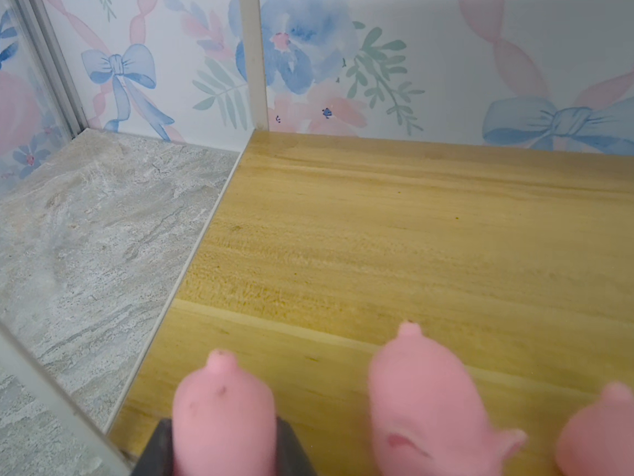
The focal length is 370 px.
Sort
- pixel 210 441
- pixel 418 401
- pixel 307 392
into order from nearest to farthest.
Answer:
pixel 210 441, pixel 418 401, pixel 307 392

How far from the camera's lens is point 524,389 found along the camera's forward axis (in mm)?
146

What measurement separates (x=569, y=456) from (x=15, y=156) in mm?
693

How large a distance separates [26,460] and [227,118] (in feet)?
1.444

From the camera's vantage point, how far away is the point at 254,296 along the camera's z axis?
16.1cm

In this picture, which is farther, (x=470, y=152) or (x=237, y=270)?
(x=470, y=152)

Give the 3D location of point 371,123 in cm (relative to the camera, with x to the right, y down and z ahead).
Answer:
(6.2, -13.3, 48.8)

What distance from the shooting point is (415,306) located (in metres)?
0.165

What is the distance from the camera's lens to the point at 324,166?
8.98 inches

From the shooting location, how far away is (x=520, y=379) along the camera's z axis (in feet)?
0.486

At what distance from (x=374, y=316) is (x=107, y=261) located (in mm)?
334

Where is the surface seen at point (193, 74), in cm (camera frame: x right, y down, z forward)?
(-17.5, -21.8, 49.7)

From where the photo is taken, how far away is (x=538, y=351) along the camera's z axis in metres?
0.156

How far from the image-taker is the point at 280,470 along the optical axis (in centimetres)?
7.8

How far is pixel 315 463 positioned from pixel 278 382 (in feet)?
0.087

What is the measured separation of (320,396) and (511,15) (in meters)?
0.394

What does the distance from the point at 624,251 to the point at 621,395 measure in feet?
0.294

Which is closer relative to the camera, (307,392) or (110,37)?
(307,392)

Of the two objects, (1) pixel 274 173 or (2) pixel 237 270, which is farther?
(1) pixel 274 173

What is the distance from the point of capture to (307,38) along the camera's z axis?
17.26 inches

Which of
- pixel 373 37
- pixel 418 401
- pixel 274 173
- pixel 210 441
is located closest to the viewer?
pixel 210 441

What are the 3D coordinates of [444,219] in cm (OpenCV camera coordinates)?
(5.8, -0.9, 20.1)

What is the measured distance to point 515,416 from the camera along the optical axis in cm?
13.9
